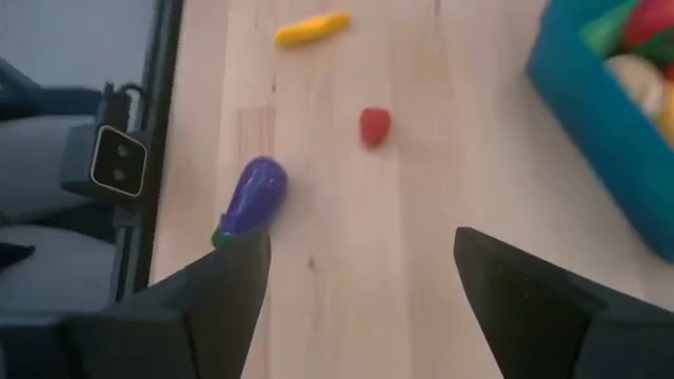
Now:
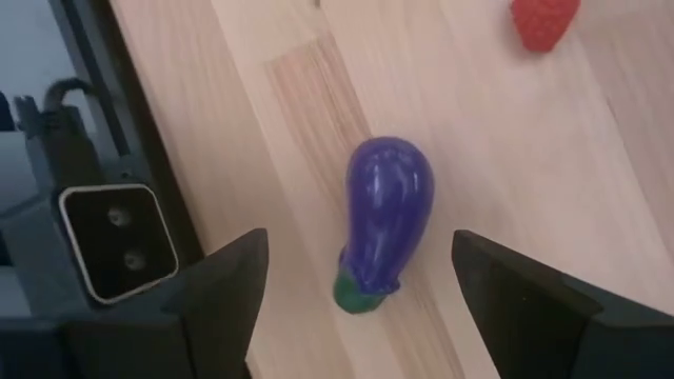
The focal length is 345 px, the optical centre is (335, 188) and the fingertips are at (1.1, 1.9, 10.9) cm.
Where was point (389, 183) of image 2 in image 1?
[258, 180]
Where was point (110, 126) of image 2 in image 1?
[143, 115]
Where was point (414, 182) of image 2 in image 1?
[269, 182]
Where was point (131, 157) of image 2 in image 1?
[145, 132]
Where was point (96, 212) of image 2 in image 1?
[114, 143]
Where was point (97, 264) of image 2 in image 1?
[101, 165]
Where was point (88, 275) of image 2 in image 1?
[94, 168]
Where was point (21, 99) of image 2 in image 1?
[109, 83]
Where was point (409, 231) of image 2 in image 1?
[265, 209]
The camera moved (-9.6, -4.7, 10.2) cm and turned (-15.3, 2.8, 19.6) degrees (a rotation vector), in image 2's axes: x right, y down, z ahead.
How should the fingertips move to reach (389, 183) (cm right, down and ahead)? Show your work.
Same point in image 1: (258, 180)
Lens distortion: small
Without the rotation = (258, 180) rotated by (15.3, -2.8, -19.6) degrees = (223, 117)
Shift in x = 223 - 389 = -166 px
Pixels from centre = 223 - 335 = -112 px
Depth = (focal length * move right - pixels from centre * move ahead) / shift = (345 * (-9.6) - (-112) * 10.2) / (-166) = (-3312 - (-1142.4)) / (-166) = -2169.6 / (-166) = 13.1 cm
Right of the camera = (x - centre x) * depth / focal length = (389 - 335) * 13.1 / 345 = 2.1 cm
Down from the camera = (y - centre y) * depth / focal length = (183 - 188) * 13.1 / 345 = -0.2 cm
Offset = (right, down, depth) - fingertips = (2.1, -0.2, 13.1) - (1.1, 1.9, 10.9) = (1.0, -2.1, 2.2) cm
Would closing now pinch that exact spot? no
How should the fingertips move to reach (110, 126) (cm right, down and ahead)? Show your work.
Same point in image 1: (143, 115)
Lens distortion: small
Without the rotation = (143, 115) rotated by (15.3, -2.8, -19.6) degrees = (74, 91)
Shift in x = 74 - 110 = -36 px
Pixels from centre = 74 - 335 = -261 px
Depth = (focal length * move right - pixels from centre * move ahead) / shift = (345 * (-9.6) - (-261) * 10.2) / (-36) = (-3312 - (-2662.2)) / (-36) = -649.8 / (-36) = 18.0 cm
Right of the camera: about -11.9 cm
Down from the camera: about -3.3 cm
Offset = (right, down, depth) - fingertips = (-11.9, -3.3, 18.0) - (1.1, 1.9, 10.9) = (-13.0, -5.2, 7.1) cm
Would closing now pinch that exact spot? no
